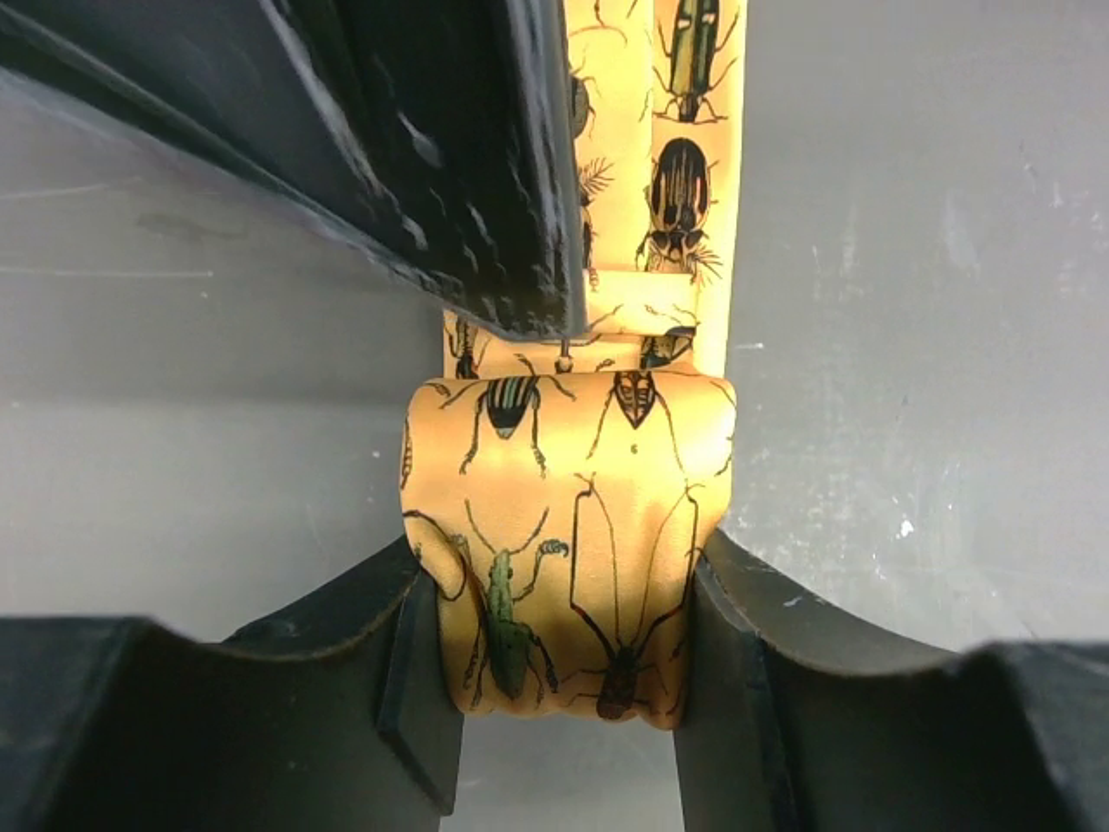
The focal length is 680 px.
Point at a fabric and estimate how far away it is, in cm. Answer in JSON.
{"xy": [567, 463], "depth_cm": 9.8}
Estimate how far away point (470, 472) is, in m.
0.098
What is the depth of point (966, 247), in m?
0.149
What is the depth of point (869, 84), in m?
0.149
